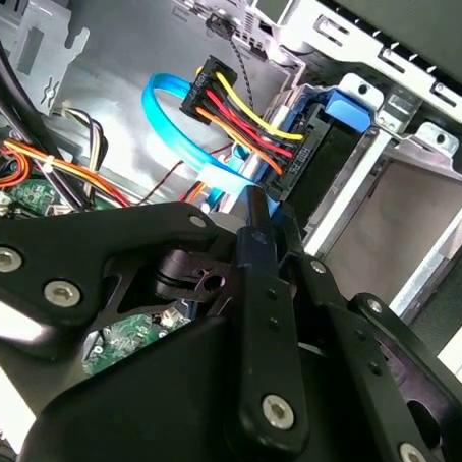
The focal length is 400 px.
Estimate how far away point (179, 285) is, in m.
0.114
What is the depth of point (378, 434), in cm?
6.7
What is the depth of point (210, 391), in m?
0.071
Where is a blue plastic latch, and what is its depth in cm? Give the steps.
Pixel: (343, 109)
Edge pixels: (328, 100), (370, 124)
Apparent size = sqrt((370 - 328)^2 + (124 - 100)^2) = 48 px
Actual size ≈ 1.8 cm
Depth = focal length * actual size / apparent size = 400 * 1.8 / 48 = 15.0 cm
